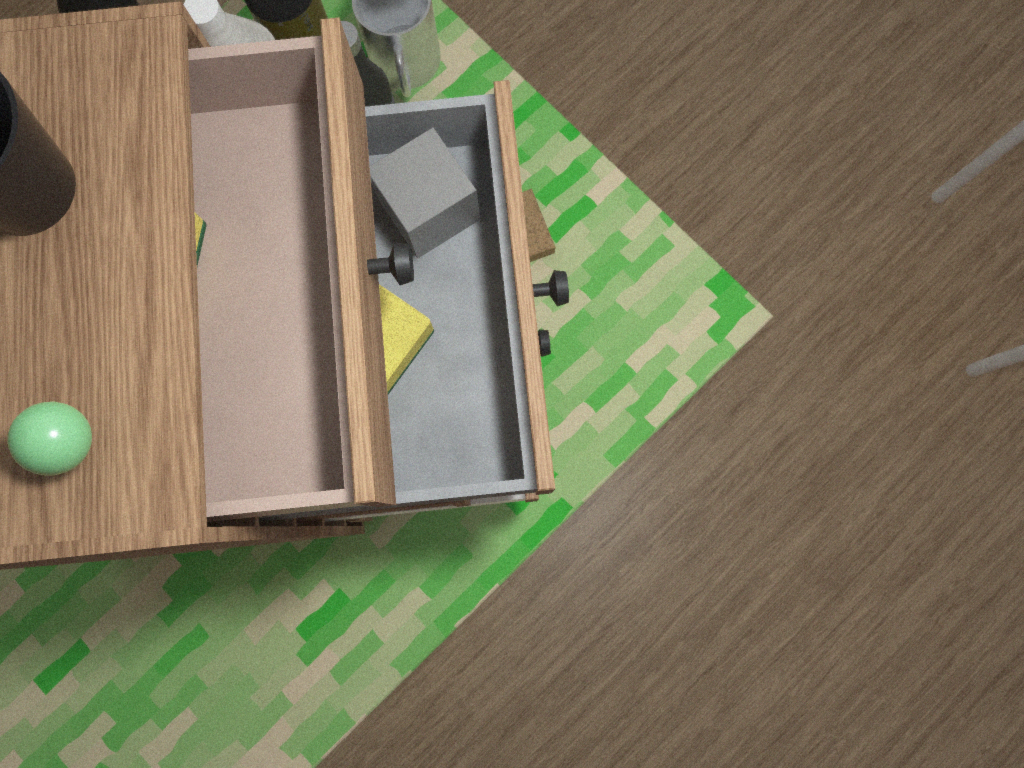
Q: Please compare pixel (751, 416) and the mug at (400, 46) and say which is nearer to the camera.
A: The mug at (400, 46) sits closer.
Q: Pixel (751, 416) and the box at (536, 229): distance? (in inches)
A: Approximately 35.1 inches.
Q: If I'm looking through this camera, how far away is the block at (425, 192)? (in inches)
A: It's about 24.2 inches away.
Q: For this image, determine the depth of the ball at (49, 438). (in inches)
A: Around 16.7 inches.
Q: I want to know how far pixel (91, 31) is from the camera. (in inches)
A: It's about 19.9 inches away.
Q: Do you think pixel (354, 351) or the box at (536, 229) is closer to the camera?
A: Pixel (354, 351) is closer to the camera.
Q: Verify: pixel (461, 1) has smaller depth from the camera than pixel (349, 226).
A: No
